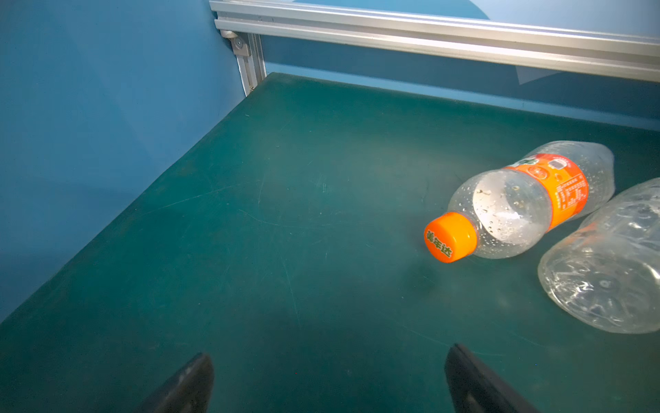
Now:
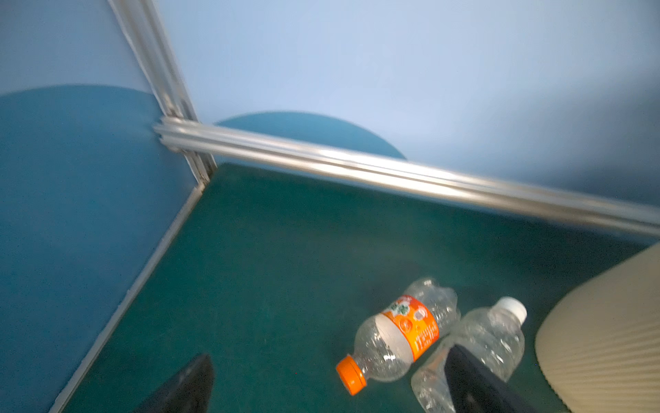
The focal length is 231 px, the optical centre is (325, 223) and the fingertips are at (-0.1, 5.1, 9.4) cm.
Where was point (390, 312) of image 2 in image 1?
[506, 166]
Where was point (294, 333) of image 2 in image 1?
[358, 209]
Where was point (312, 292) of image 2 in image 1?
[380, 175]
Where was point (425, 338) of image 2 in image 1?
[570, 193]
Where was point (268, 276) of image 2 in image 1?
[324, 158]
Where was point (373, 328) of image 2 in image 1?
[484, 179]
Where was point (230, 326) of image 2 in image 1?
[278, 196]
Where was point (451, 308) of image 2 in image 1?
[605, 169]
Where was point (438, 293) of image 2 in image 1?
[583, 147]
